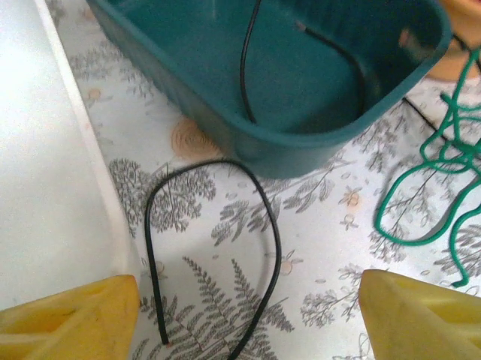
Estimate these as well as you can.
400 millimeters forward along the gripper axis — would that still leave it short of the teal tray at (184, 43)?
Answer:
no
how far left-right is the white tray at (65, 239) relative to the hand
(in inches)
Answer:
4 left
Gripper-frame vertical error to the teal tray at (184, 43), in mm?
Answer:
69 up
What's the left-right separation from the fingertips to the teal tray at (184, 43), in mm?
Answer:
51 left
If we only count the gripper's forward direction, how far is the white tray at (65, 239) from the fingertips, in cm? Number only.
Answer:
7
